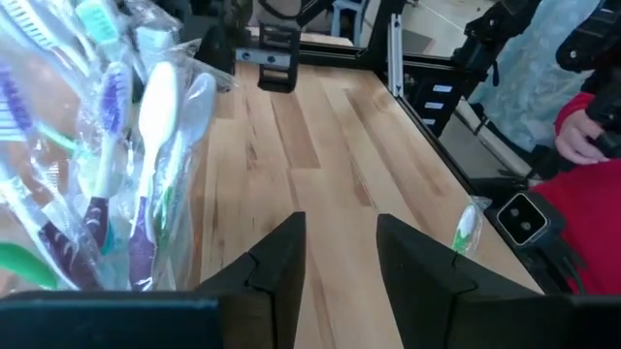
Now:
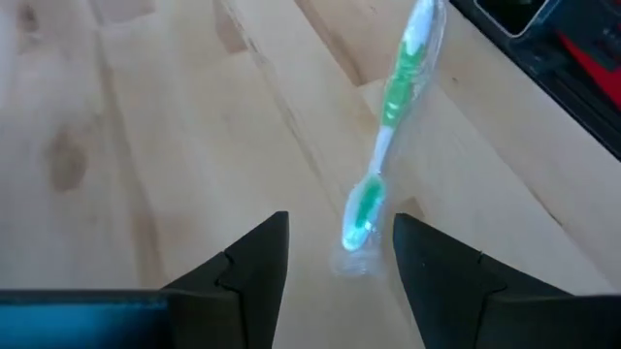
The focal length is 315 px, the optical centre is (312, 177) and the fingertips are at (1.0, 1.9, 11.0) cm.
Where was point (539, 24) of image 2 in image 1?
[532, 242]
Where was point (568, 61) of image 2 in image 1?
[547, 266]
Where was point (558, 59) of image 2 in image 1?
[541, 263]
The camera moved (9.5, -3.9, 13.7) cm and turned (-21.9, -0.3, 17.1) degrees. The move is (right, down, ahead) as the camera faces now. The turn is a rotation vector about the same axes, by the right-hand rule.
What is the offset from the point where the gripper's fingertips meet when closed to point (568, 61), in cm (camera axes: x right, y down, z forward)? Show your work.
Match in image 1: (547, 266)
Lens distortion: small, but the point shifts too little to triangulate reliably
Depth by eye: about 17.3 cm
Right of the camera: about 14.2 cm
Down from the camera: about -6.5 cm
Offset = (right, down, depth) - fingertips = (14.2, -6.5, 17.3) - (1.0, 1.9, 11.0) = (13.2, -8.4, 6.3) cm
Would the fingertips close on that exact spot? no
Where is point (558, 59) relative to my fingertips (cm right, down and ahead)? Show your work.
Match in image 1: (541, 263)
Lens distortion: small, but the point shifts too little to triangulate reliably
Depth by eye: about 17.4 cm
Right of the camera: about 13.8 cm
Down from the camera: about -6.6 cm
Offset = (right, down, depth) - fingertips = (13.8, -6.6, 17.4) - (1.0, 1.9, 11.0) = (12.8, -8.5, 6.4) cm
Would the fingertips close on that exact spot? no
